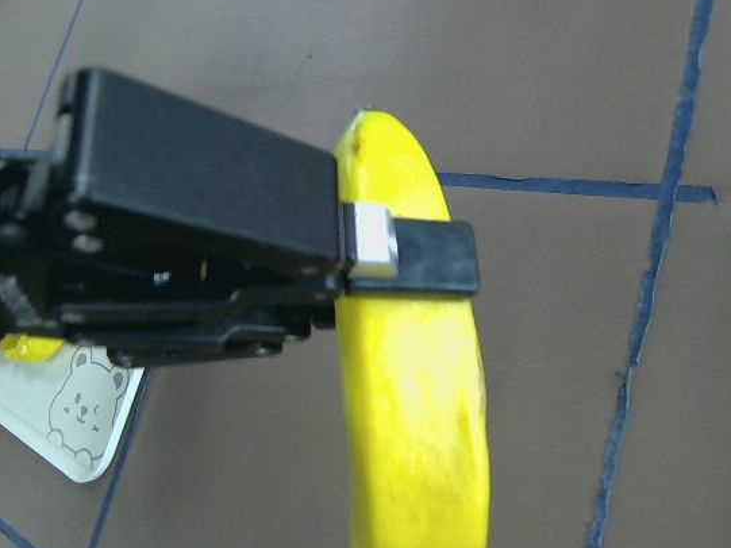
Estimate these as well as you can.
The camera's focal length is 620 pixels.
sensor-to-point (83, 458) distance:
23.2 in
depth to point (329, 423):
17.7 in
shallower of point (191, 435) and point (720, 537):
point (720, 537)
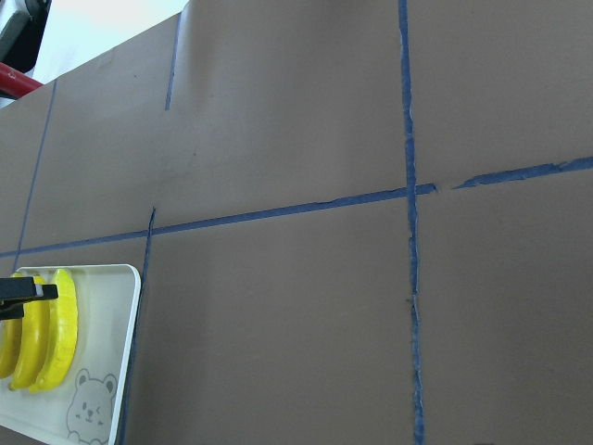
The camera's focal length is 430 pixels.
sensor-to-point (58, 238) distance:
30.9 in
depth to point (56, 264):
30.2 in
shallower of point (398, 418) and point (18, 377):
point (398, 418)
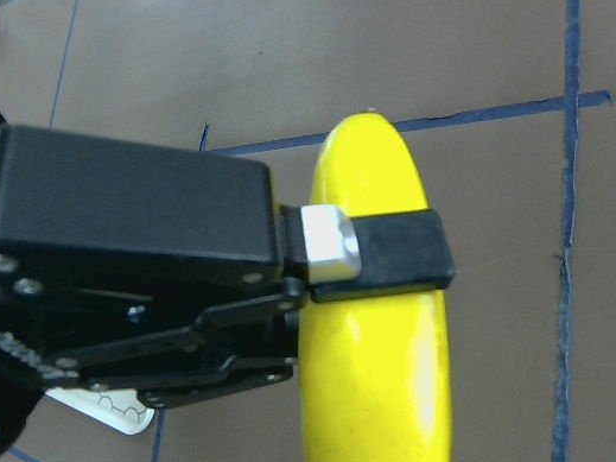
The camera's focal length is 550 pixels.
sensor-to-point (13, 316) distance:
5.2 in
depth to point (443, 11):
18.1 in
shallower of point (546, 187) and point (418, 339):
point (418, 339)
